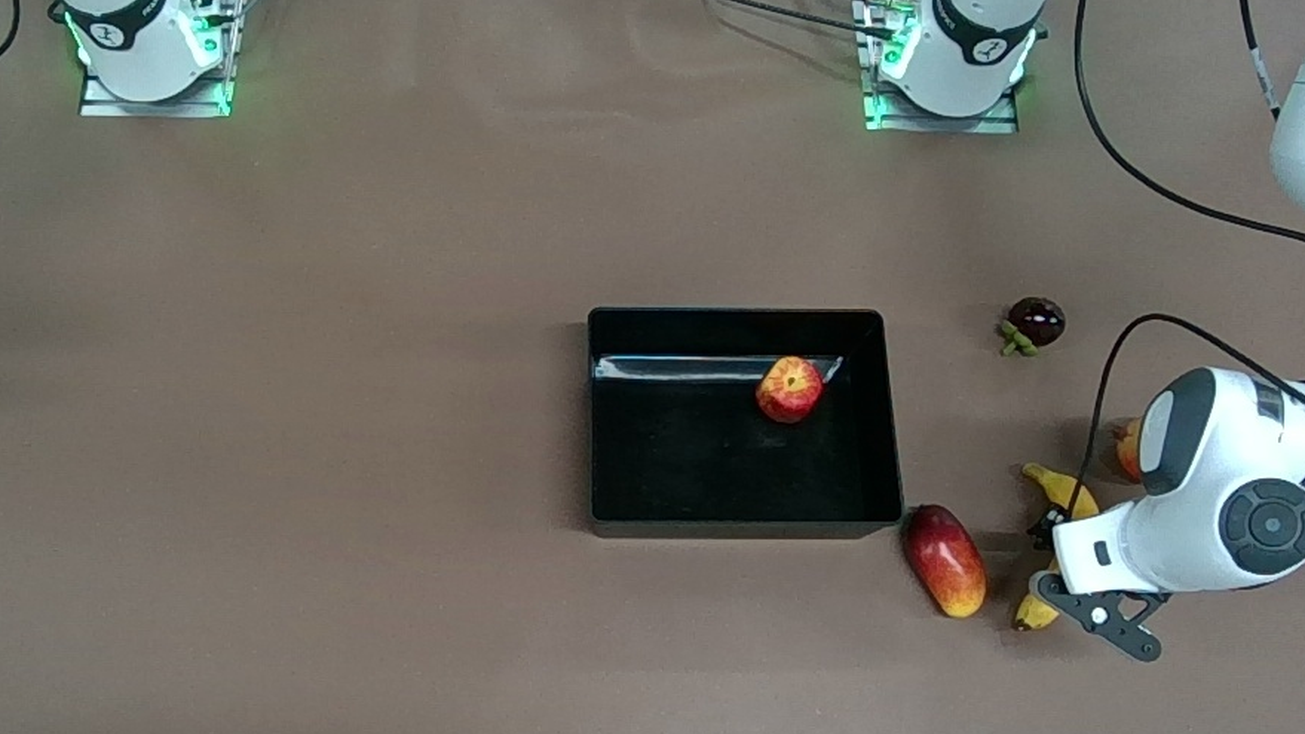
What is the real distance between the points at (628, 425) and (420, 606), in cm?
31.1
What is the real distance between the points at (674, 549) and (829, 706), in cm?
22.9
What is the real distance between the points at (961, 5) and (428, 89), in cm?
65.2
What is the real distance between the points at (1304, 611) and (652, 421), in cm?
73.3
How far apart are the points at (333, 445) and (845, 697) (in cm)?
62.8
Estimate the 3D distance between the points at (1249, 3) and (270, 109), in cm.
132.2
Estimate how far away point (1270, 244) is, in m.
1.199
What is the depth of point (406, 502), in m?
1.094
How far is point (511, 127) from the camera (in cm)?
123.8
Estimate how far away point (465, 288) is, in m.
1.178
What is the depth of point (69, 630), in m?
1.042
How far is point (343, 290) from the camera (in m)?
1.176
